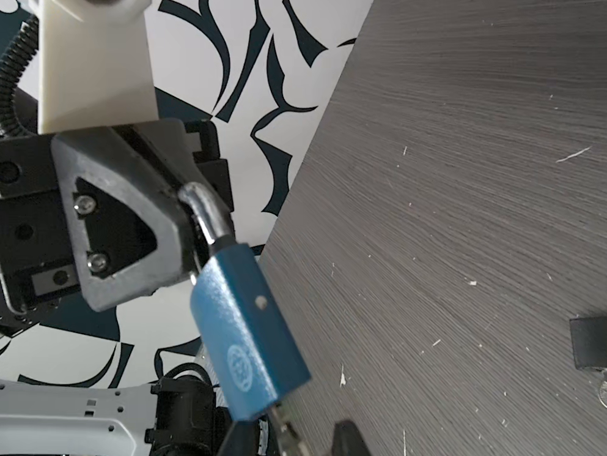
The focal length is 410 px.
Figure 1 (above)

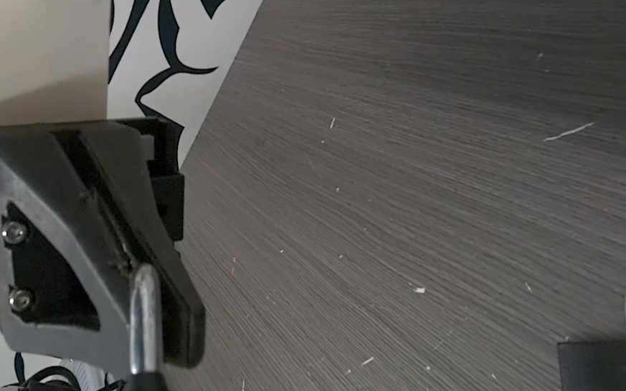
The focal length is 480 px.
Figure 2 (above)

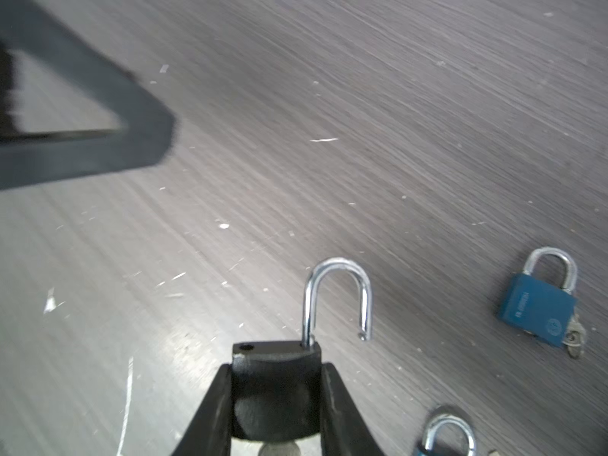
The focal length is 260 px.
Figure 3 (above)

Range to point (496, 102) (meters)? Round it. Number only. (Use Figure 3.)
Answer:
0.24
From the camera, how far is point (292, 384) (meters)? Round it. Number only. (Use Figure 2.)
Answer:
0.40
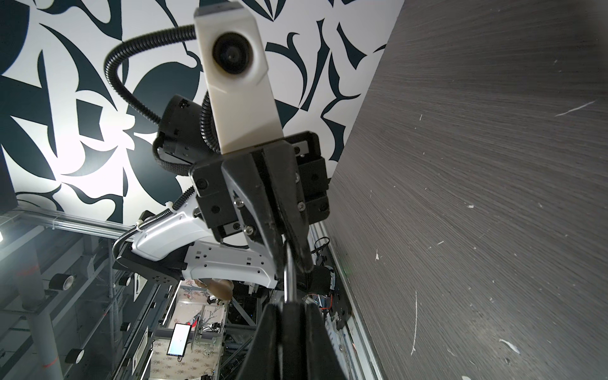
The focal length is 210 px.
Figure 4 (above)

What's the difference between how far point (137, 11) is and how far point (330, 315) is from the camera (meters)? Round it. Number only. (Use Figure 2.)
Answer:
0.23
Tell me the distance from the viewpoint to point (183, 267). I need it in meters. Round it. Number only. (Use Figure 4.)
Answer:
0.42
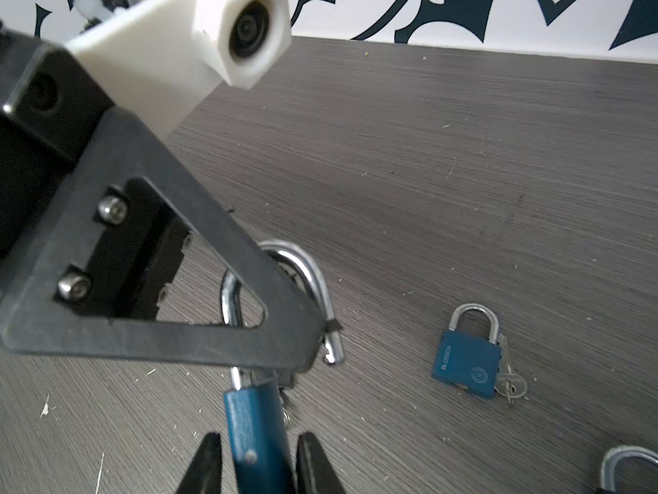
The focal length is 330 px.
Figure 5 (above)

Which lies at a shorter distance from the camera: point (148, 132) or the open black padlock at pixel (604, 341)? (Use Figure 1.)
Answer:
point (148, 132)
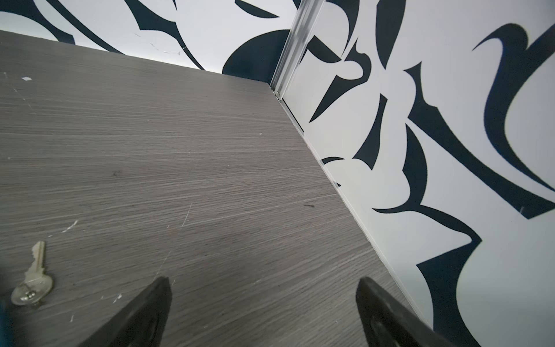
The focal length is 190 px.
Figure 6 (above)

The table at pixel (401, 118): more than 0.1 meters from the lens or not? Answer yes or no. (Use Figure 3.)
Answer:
yes
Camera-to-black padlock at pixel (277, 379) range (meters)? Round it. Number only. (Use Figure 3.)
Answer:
0.08
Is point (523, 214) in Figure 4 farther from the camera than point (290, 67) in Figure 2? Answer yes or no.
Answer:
no
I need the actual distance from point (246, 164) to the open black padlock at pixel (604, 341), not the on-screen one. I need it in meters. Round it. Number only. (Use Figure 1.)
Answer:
0.59
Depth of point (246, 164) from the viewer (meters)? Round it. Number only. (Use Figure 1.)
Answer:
0.74
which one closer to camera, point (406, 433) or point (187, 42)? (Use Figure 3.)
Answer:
point (406, 433)
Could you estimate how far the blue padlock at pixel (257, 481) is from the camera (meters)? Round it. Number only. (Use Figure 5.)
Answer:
0.07
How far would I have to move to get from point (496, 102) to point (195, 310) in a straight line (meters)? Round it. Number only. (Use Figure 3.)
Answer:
0.31
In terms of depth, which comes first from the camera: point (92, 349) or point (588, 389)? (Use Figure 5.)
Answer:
point (92, 349)
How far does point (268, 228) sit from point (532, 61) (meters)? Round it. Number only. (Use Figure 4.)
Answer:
0.34
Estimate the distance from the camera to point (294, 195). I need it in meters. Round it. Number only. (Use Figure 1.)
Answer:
0.68
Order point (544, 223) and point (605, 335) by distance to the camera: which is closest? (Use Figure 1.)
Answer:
point (605, 335)
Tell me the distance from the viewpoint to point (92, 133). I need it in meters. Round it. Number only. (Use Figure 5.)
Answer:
0.08
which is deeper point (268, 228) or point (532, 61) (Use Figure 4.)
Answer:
point (532, 61)
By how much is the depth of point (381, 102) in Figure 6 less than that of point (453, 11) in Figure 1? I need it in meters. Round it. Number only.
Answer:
0.15
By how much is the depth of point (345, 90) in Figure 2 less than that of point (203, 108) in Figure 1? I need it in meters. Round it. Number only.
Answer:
0.20
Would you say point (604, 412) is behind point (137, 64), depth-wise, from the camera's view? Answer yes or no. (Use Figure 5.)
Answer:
yes
